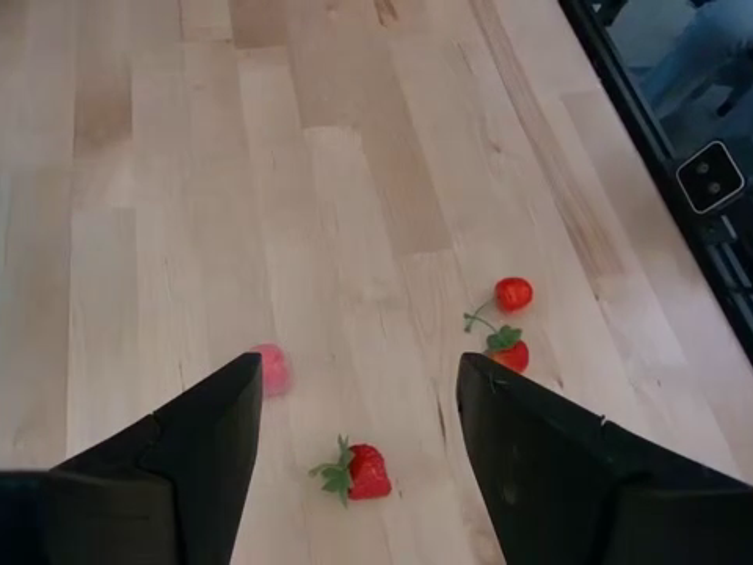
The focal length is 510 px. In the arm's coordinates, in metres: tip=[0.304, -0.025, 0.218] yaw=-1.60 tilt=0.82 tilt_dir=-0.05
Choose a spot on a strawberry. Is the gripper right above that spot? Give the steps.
Strawberry: pixel (363, 470)
Spot straight below the gripper: (324, 486)
Gap right in the picture ≈ 0.022 m
Gap up in the picture ≈ 0.007 m
Picture right, in the arm's axes = (cos(yaw), sin(yaw)) = (cos(-1.60), sin(-1.60)) = (-0.029, -1.000)
Picture up, in the arm's axes = (-sin(yaw), cos(yaw)) = (1.000, -0.029)
Move = gap right × picture right + gap up × picture up = 0.022 × (-0.029, -1.000) + 0.007 × (1.000, -0.029) = (0.006, -0.022) m
Goal = tip + move = (0.304, -0.025) + (0.006, -0.022) = (0.310, -0.047) m
Length of the move = √(0.006² + (-0.022)²) = 0.023 m
Lined up (within 0.02 m)? 0.023 ≥ 0.02, so no
